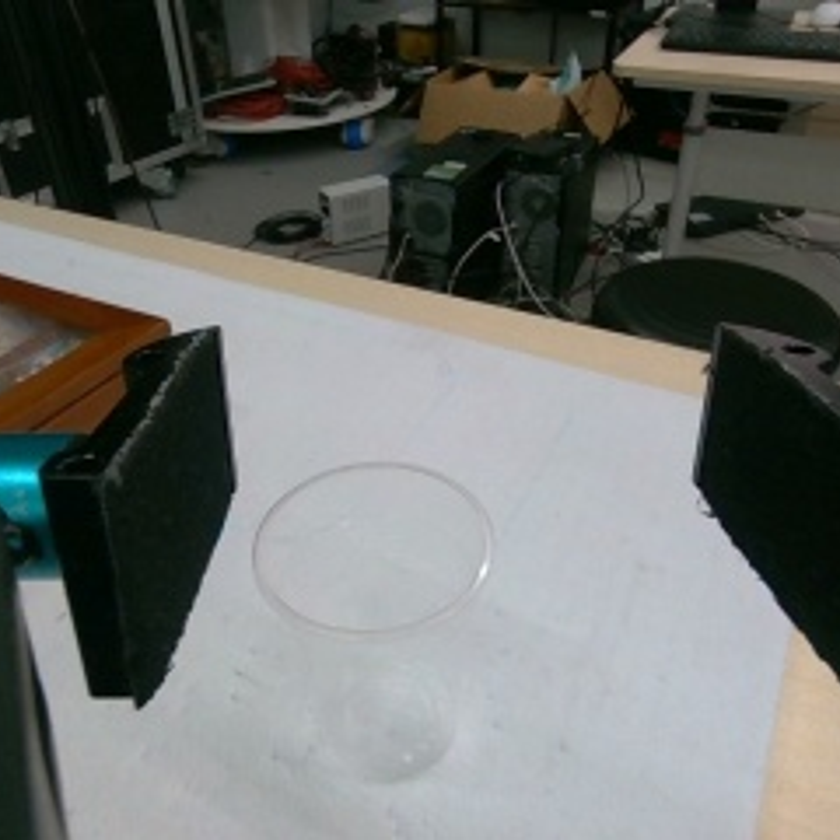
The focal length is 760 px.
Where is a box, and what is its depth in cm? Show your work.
Position in the image: (484, 96)
Edges: (425, 101), (621, 101)
Size in the image = 621 - 425 = 196 px
Real size ≈ 67.3 cm
Depth = focal length · real size / size in the image = 760 · 67.3 / 196 = 261.0 cm
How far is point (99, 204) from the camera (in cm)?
163.3
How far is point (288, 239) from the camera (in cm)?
230.2
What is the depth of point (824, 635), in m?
0.082
